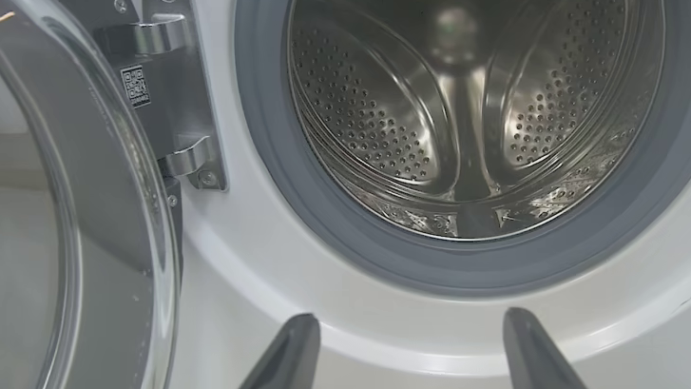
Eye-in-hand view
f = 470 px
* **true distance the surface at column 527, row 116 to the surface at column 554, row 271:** 30 centimetres
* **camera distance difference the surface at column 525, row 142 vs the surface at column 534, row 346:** 52 centimetres
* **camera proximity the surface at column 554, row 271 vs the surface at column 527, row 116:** The surface at column 554, row 271
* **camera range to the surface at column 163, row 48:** 30 centimetres
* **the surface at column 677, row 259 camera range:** 34 centimetres
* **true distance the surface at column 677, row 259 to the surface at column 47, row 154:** 42 centimetres
